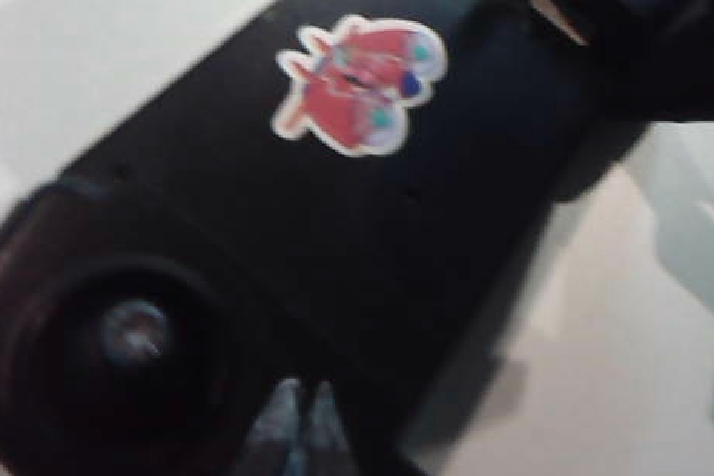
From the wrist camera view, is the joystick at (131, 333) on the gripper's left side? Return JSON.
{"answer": true}

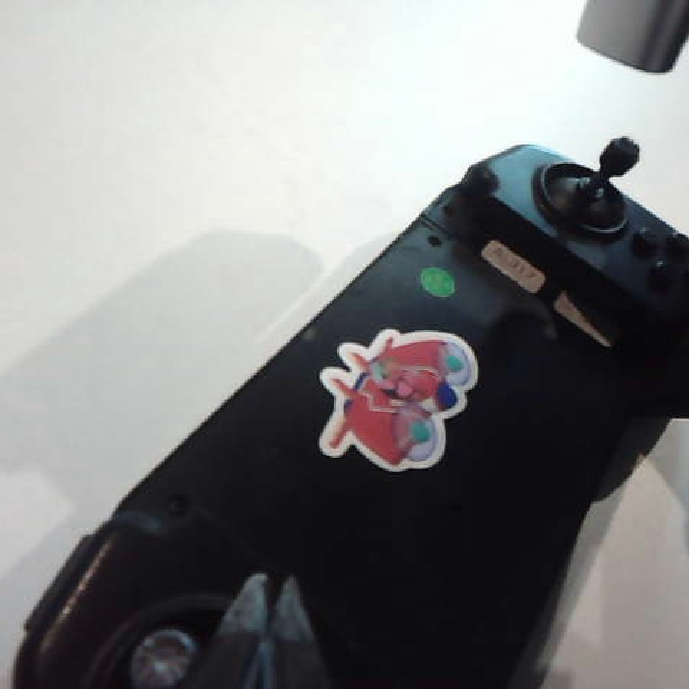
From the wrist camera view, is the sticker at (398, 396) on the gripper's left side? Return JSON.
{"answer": false}

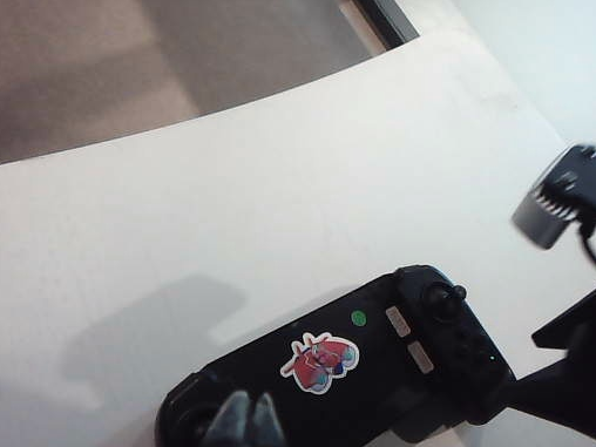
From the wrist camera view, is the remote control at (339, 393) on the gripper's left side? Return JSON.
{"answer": false}

